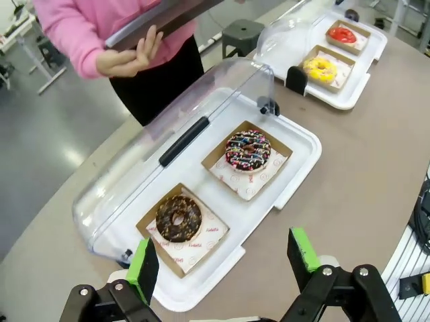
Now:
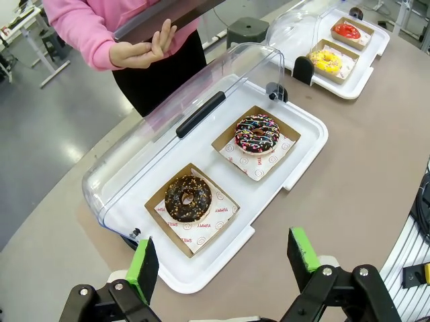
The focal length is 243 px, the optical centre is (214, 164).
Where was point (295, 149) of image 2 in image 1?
[287, 166]
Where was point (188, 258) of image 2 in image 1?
[180, 278]
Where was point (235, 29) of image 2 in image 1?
[230, 33]
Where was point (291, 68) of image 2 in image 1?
[284, 78]
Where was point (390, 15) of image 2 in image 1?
[387, 11]
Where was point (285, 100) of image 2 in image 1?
[276, 114]
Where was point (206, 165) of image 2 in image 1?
[196, 184]
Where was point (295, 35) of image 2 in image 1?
[287, 43]
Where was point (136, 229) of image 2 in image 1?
[128, 250]
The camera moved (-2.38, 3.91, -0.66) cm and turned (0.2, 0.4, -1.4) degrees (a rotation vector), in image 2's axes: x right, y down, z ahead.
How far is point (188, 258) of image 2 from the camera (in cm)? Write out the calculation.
Match in image 1: (180, 278)
Lens distortion: too large to triangulate
Depth by eye ≈ 42.6 cm
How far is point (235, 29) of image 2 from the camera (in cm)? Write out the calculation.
Match in image 1: (230, 33)
Lens distortion: too large to triangulate
Depth by eye ≈ 155.9 cm
